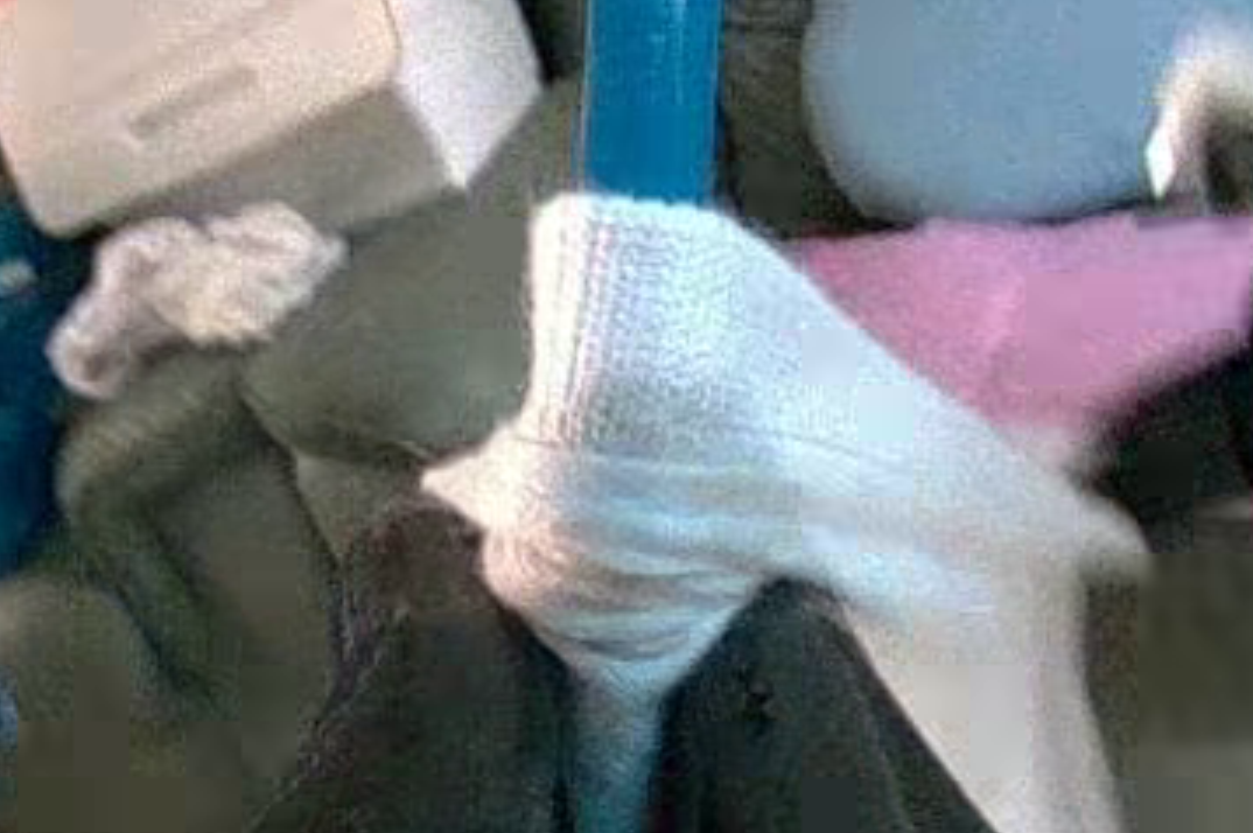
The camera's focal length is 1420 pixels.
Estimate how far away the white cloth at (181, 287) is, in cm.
108.7
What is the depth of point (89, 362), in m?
1.08
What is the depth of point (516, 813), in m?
0.07
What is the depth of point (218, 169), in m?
1.13
